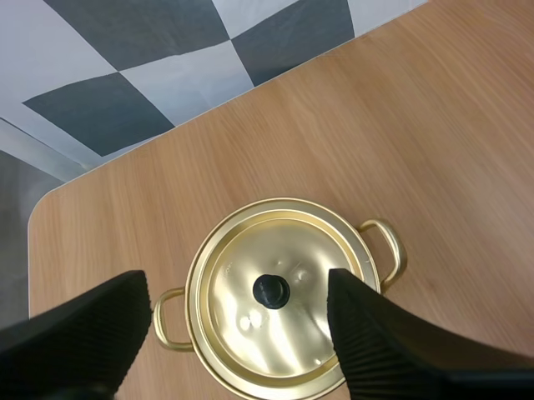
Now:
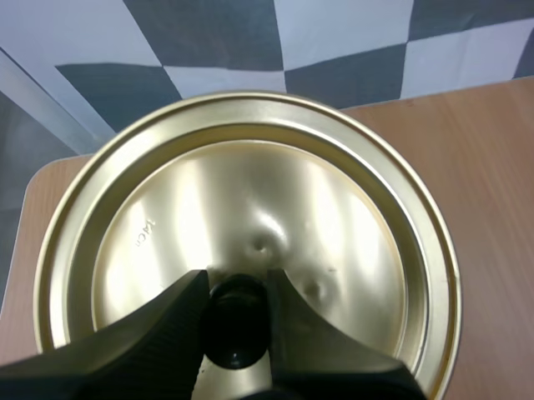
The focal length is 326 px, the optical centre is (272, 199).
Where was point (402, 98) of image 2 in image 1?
[357, 36]
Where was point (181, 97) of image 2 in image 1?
[147, 99]
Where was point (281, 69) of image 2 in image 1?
[227, 38]
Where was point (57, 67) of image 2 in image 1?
[24, 103]
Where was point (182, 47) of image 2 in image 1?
[128, 46]
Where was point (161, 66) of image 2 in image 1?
[117, 71]
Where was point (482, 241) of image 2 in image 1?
[473, 142]
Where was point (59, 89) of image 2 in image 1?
[34, 125]
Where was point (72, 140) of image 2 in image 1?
[62, 173]
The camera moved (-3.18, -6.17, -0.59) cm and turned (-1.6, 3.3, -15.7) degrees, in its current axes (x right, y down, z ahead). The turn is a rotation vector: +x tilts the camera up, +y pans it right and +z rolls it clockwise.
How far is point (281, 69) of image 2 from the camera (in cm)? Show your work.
In image 1: (227, 38)
Lens distortion: small
Without the rotation = (227, 38) rotated by (1.6, -3.3, 15.7) degrees = (255, 17)
Shift in y = 17 - 69 = -52 px
Pixels from centre = 17 - 199 = -182 px
Depth = (focal length · move down - pixels from centre · move ahead) / shift = (326 · (-6.17) - (-182) · (-0.59)) / (-52) = (-2011.42 - 107.38) / (-52) = -2118.8 / (-52) = 40.7 cm
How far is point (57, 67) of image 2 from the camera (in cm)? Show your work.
In image 1: (24, 103)
Lens distortion: small
Without the rotation = (24, 103) rotated by (1.6, -3.3, 15.7) degrees = (29, 18)
Shift in y = 18 - 67 = -49 px
Pixels from centre = 18 - 199 = -181 px
Depth = (focal length · move down - pixels from centre · move ahead) / shift = (326 · (-6.17) - (-181) · (-0.59)) / (-49) = (-2011.42 - 106.79) / (-49) = -2118.21 / (-49) = 43.2 cm
